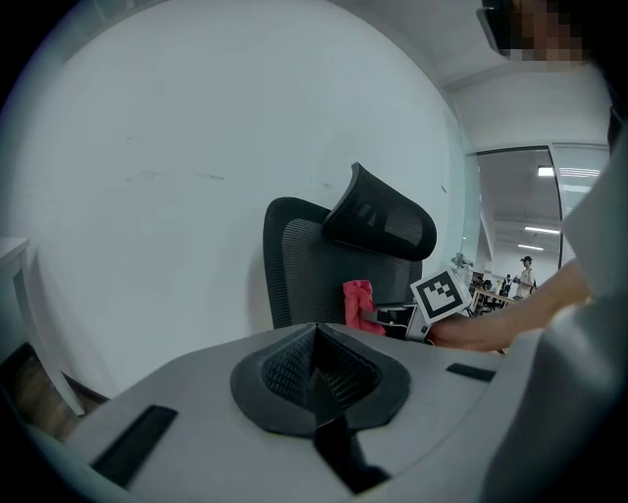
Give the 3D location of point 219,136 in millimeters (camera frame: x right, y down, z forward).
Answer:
(-221, -264, 254)

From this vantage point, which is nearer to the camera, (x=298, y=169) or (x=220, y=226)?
(x=220, y=226)

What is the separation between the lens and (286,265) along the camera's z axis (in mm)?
257

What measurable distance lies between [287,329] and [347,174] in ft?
1.428

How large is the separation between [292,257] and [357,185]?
167mm

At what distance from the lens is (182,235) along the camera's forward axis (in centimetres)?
25.4

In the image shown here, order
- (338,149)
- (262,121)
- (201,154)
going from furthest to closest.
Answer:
(338,149), (262,121), (201,154)

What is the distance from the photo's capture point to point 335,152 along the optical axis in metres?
0.381

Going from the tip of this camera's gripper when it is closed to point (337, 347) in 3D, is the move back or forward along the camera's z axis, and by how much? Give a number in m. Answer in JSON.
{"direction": "back", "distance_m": 0.029}

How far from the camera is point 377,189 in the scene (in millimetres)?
303

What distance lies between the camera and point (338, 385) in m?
0.077

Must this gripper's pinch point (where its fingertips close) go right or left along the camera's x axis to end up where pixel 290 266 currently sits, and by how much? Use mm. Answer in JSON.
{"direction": "left", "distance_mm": 52}

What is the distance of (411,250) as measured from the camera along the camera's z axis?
0.368 m

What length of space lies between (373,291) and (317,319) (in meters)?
0.168

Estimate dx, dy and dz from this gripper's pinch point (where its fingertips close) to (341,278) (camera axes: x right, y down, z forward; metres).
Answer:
(0.049, 0.006, 0.201)

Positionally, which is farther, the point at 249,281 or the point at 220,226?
the point at 249,281

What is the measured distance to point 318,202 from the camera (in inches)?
14.94

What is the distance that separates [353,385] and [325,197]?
1.273 ft

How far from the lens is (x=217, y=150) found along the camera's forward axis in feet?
0.853

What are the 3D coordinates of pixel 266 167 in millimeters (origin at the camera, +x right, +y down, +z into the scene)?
(-115, -196, 313)

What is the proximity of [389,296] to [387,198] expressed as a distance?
26.6 cm

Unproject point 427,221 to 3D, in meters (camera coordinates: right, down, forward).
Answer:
(0.317, -0.083, 0.357)

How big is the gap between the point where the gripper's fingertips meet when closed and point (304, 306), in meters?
0.167

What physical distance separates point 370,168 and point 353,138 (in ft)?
0.373

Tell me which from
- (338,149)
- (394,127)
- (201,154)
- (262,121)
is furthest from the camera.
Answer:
(394,127)

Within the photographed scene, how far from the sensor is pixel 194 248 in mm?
269

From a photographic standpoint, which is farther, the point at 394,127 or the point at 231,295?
the point at 394,127
